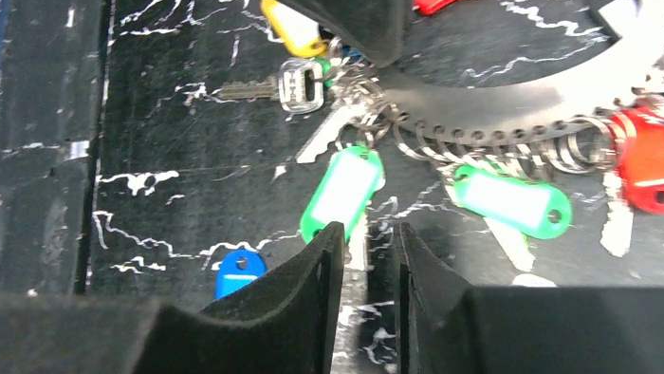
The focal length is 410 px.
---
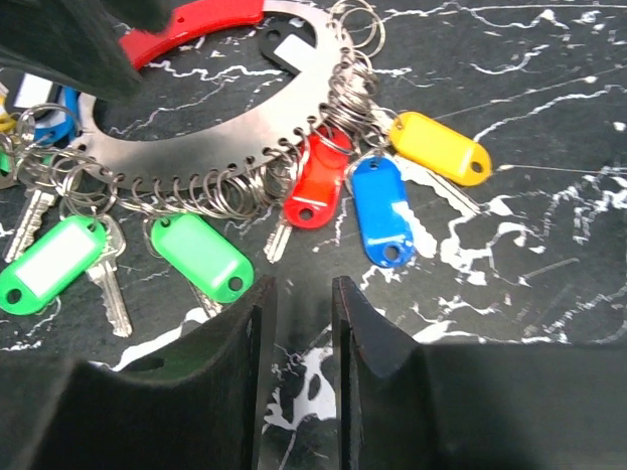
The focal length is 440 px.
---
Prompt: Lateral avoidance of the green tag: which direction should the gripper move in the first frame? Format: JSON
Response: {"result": "left"}

